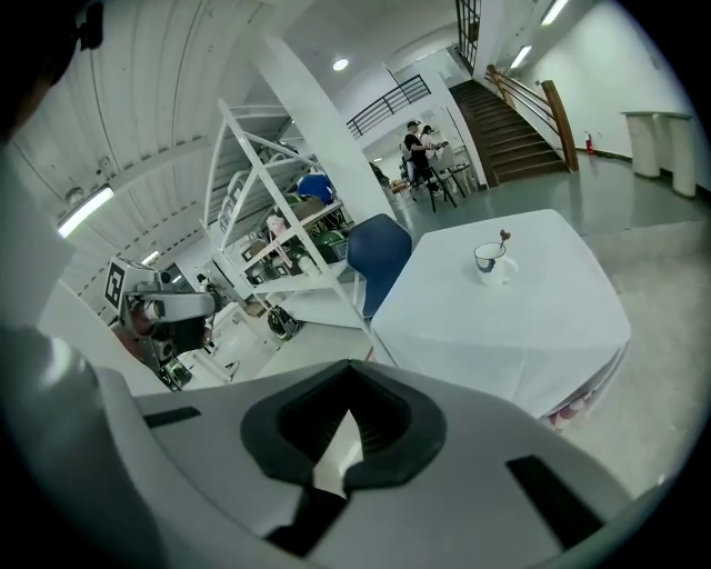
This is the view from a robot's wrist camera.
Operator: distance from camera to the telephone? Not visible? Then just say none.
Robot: none
Operator: The spot at 392,147: less than 2.4 m from camera? Yes or no?
Robot: no
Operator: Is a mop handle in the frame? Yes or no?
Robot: no
